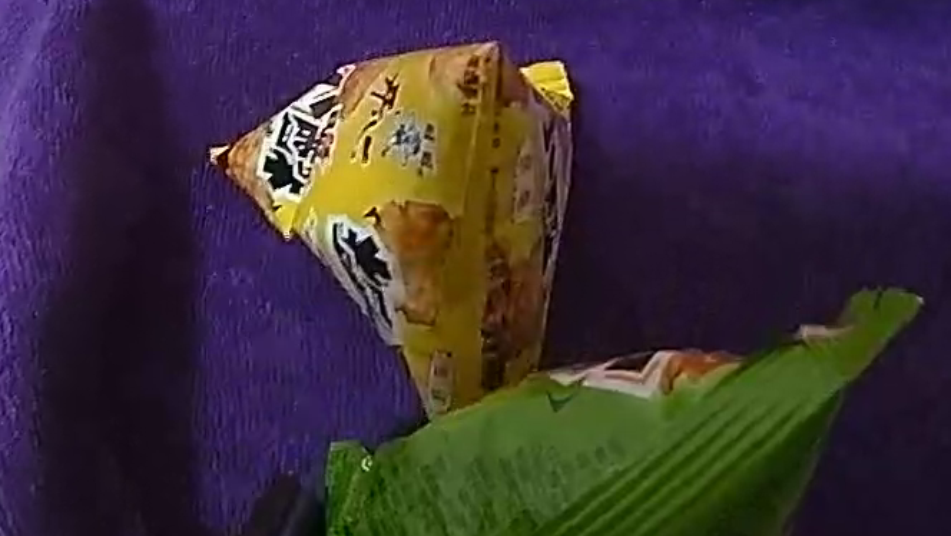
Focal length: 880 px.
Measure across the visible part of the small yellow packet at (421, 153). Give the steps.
Actual span ≈ 4.7 cm
Opposite edges: (347, 67), (547, 301)
Apparent span = √((547 - 347)² + (301 - 67)²) = 308 px
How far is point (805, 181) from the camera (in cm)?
18.8
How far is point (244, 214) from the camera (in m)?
0.161
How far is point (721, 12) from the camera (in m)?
0.200
